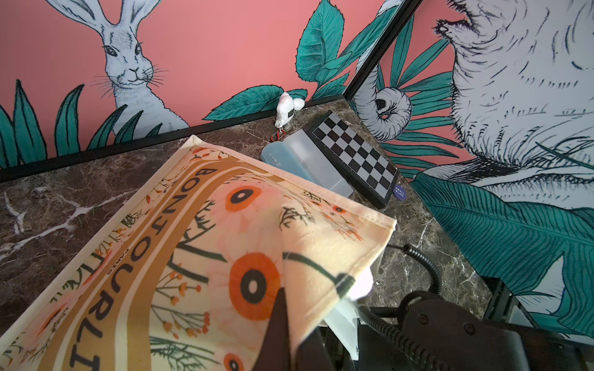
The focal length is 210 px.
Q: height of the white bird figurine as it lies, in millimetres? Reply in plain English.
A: It's 68 millimeters tall.
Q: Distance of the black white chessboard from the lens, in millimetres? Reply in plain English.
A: Its depth is about 584 millimeters.
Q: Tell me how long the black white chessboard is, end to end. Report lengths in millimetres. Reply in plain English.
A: close to 287 millimeters
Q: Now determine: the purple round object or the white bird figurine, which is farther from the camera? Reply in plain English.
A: The purple round object sits farther back.
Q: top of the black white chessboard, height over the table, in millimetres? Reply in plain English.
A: Its top is 32 millimeters up.
